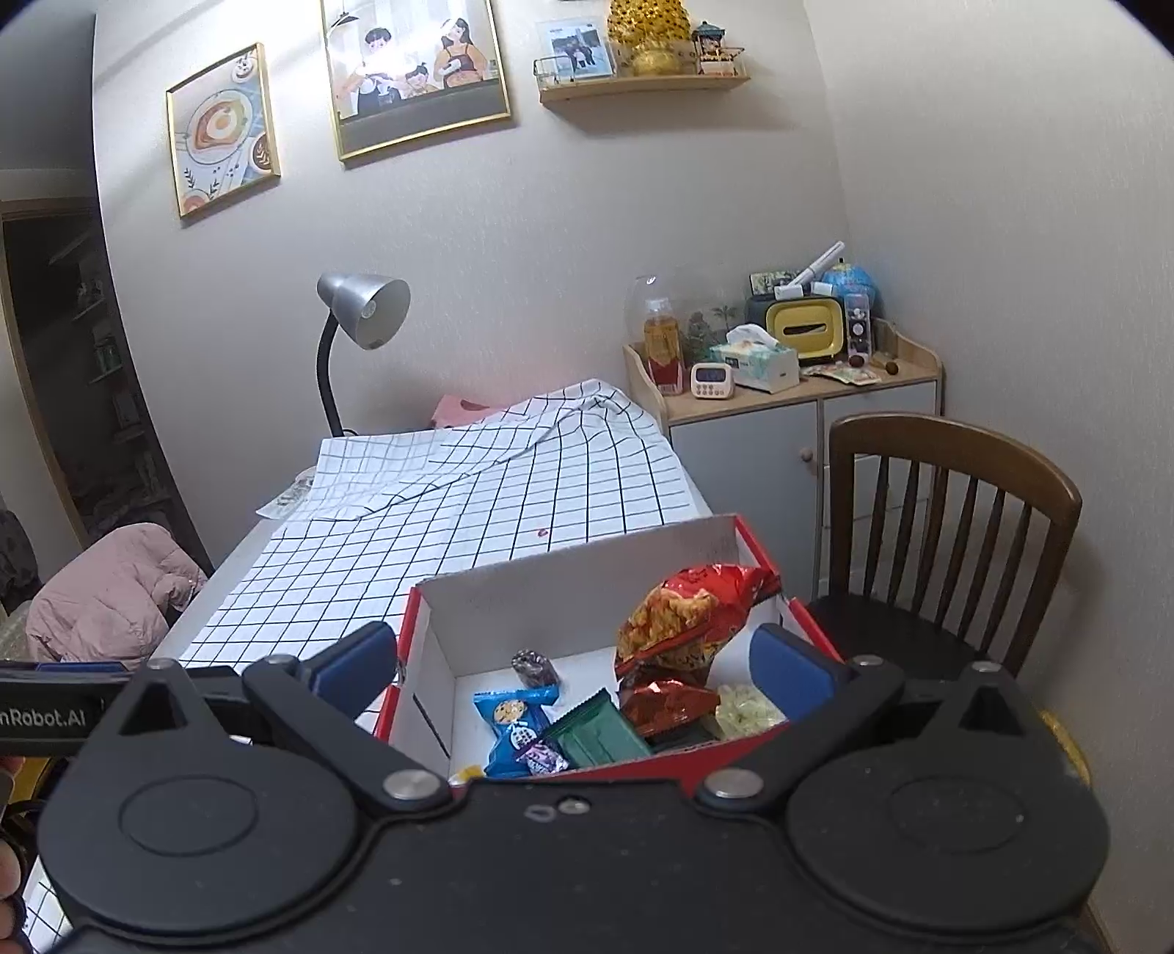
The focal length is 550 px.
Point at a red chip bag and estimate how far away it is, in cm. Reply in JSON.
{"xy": [666, 647], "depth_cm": 33.5}
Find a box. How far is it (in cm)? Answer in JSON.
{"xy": [560, 604], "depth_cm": 46.4}
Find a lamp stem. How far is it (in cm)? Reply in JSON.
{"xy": [332, 323], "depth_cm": 94.8}
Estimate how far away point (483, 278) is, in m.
1.11
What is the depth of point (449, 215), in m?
1.05
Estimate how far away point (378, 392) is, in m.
1.21
